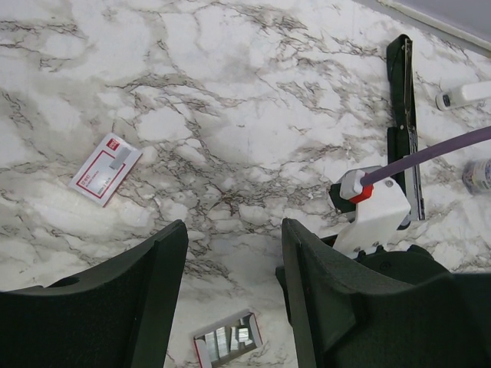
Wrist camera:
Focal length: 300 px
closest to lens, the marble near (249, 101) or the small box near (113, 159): The small box
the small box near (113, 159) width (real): 0.04 metres
